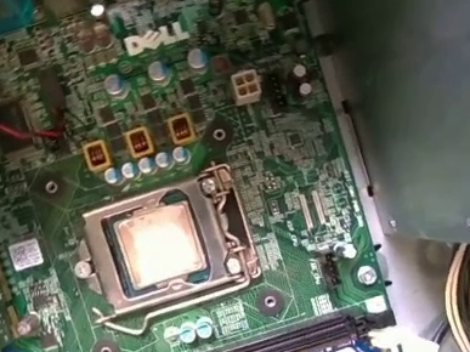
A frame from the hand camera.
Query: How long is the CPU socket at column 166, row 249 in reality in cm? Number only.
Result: 7.3
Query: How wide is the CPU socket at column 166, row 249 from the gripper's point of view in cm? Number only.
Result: 5.0
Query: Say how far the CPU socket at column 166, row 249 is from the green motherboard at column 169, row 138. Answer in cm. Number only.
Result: 4.7
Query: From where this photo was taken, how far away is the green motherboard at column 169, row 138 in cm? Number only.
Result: 20.3
